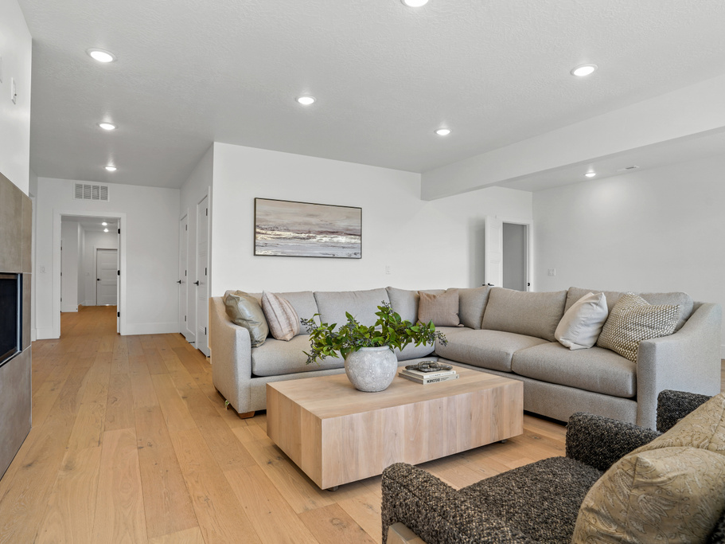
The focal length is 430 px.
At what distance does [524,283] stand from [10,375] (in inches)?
289

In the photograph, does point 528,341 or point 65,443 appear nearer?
point 65,443

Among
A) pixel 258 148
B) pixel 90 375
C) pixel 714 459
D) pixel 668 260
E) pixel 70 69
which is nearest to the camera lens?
pixel 714 459

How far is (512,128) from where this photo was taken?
4.22 metres

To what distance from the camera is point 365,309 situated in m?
4.17

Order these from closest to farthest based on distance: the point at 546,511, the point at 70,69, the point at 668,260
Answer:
the point at 546,511 → the point at 70,69 → the point at 668,260

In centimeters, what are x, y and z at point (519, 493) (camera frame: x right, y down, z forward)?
(42, 60, 117)

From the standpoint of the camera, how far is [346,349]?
2327 mm

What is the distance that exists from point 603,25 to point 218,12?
217 centimetres

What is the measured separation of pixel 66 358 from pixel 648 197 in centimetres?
761

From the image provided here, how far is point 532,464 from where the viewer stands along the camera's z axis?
1.36 m

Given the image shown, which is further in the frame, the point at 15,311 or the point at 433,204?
the point at 433,204

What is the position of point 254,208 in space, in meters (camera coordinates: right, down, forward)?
(-1.20, -0.71, 4.80)

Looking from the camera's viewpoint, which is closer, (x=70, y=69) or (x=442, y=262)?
(x=70, y=69)

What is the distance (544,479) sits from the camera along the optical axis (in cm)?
124

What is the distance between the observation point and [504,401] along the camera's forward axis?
2470mm

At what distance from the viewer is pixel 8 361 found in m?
2.15

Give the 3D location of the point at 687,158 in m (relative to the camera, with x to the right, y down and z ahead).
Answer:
(4.03, -1.40, 5.44)

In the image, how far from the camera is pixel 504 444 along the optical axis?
2.55 metres

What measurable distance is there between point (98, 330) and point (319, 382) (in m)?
6.25

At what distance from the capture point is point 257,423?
9.51ft

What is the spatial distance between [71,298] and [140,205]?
4.52 metres

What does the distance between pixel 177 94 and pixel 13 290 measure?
188 centimetres
